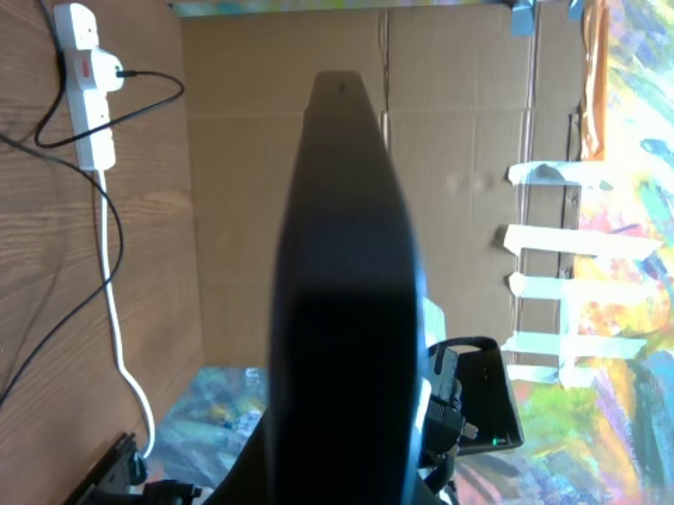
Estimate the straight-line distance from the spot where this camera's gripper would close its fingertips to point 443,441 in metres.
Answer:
0.20

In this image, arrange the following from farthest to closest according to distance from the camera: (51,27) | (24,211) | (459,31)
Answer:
(459,31)
(51,27)
(24,211)

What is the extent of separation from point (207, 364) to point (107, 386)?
0.47 meters

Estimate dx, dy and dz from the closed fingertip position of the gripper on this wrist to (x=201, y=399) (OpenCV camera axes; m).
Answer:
(-0.341, 0.341, 1.050)

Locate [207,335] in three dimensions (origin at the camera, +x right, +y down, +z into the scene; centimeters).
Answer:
(-32.1, 20.6, 110.7)

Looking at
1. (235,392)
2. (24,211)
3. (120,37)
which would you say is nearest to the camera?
(24,211)

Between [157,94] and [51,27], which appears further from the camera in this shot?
[157,94]

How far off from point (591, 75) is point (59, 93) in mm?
996

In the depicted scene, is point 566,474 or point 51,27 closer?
point 51,27

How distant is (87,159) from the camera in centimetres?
58.8

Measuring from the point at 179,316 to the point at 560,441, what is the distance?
96.2 centimetres

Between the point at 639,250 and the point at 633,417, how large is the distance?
1.343 feet

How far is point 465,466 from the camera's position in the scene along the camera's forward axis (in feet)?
3.82

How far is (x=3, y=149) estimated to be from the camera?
1.491ft

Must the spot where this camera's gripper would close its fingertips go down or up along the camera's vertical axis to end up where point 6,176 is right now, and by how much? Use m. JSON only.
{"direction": "up", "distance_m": 0.115}

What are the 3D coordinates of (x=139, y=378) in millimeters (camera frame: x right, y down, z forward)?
(-340, 216, 763)

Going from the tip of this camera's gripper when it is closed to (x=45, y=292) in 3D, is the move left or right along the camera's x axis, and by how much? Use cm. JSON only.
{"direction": "left", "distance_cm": 34.0}

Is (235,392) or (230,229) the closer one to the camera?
(230,229)

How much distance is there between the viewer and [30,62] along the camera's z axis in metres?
0.50

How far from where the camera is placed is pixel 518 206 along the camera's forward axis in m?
1.03

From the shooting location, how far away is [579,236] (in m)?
1.05

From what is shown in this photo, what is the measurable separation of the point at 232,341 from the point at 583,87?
970mm

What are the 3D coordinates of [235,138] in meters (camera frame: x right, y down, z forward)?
(-0.231, -0.258, 1.018)

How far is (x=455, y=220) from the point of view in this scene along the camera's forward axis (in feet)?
3.43

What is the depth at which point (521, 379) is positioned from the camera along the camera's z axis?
1.11m

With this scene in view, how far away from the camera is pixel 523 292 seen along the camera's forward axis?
1.07 metres

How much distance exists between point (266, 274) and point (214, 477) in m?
0.58
